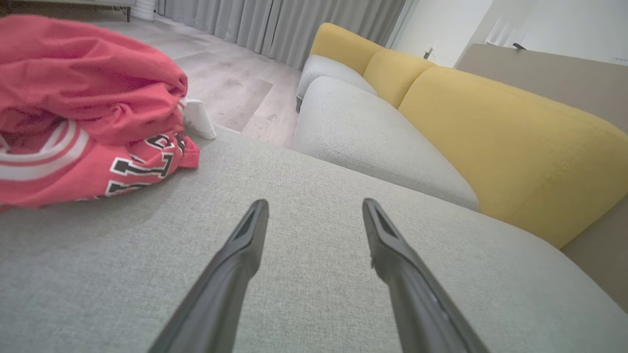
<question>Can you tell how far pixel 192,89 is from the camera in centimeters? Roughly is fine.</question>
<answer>143 centimetres</answer>
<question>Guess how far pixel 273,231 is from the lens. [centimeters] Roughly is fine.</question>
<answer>24 centimetres</answer>
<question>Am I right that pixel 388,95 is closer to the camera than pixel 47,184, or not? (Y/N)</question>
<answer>N</answer>
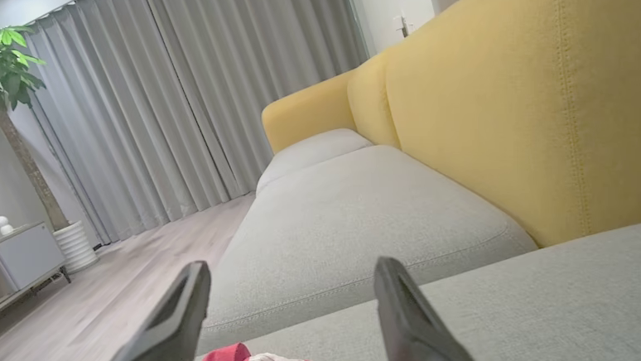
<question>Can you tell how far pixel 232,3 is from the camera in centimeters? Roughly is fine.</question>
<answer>352 centimetres</answer>
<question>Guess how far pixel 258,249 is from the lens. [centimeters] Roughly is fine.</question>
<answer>78 centimetres</answer>
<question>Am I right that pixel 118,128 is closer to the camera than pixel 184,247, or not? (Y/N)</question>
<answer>N</answer>
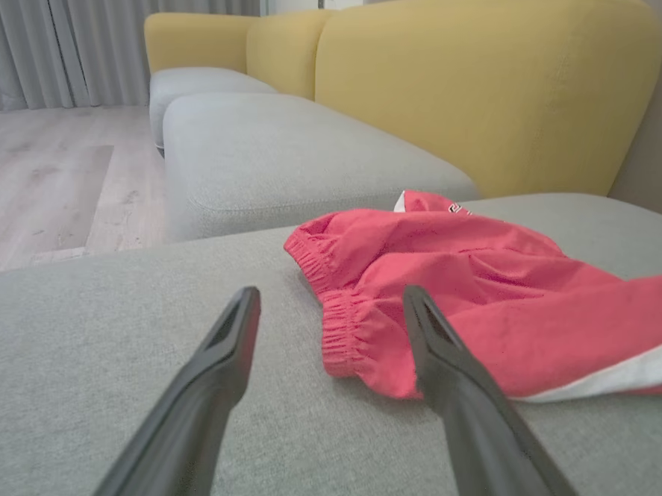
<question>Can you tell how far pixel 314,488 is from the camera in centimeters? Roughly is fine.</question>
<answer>15 centimetres</answer>
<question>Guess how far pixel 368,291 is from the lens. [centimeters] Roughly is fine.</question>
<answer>21 centimetres</answer>
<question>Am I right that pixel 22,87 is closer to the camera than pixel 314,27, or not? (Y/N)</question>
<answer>N</answer>
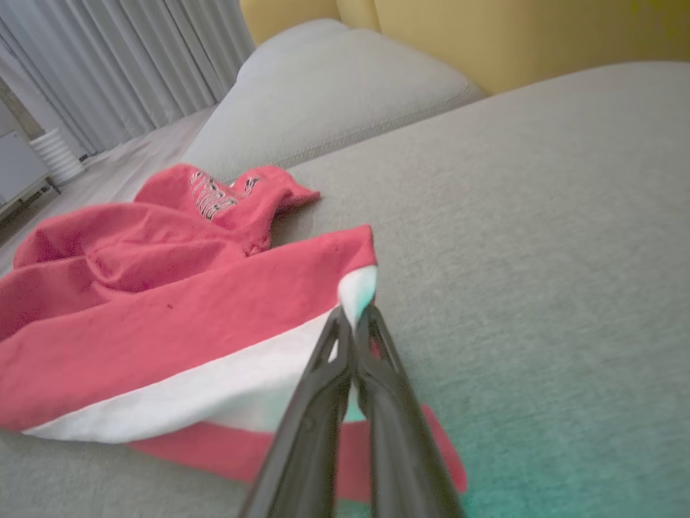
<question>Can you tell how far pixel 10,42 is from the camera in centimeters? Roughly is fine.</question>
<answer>292 centimetres</answer>
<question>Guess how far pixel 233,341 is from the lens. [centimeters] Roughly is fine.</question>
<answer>13 centimetres</answer>
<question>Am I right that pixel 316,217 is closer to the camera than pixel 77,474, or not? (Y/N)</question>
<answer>N</answer>
